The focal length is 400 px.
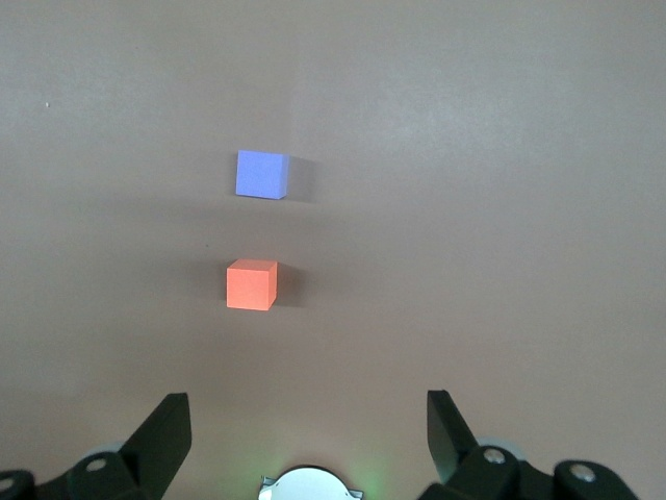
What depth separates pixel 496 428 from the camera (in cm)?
67.6

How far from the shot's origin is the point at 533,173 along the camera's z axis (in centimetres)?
57.7

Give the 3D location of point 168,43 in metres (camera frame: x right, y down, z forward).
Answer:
(-0.242, -0.301, 0.576)

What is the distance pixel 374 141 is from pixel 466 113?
135 mm

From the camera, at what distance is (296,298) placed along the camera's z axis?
0.65m

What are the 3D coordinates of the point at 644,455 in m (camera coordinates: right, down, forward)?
(0.515, 0.340, 0.666)

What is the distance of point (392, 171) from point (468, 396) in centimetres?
39.1

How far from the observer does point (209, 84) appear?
58.5 centimetres

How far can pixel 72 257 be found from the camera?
0.67 m

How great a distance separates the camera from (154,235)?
645 millimetres

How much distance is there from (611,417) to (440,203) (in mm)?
457

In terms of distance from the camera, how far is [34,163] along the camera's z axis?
63.3cm

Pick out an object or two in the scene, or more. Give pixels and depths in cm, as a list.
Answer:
- purple block [261,175]: 55.0 cm
- orange block [251,286]: 58.9 cm

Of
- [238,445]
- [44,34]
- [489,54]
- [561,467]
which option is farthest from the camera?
[238,445]

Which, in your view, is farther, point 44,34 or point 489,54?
point 44,34

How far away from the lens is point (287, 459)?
0.72 metres

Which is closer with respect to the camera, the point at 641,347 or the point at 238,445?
the point at 641,347

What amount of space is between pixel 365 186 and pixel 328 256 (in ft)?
0.40
